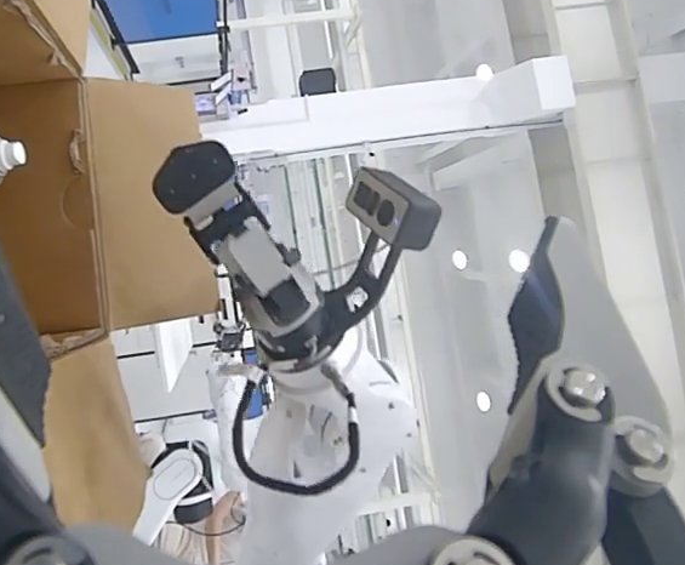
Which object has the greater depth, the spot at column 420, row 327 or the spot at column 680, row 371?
the spot at column 420, row 327
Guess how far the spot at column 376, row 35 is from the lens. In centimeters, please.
~647 cm
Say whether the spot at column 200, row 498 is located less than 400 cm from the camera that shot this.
yes
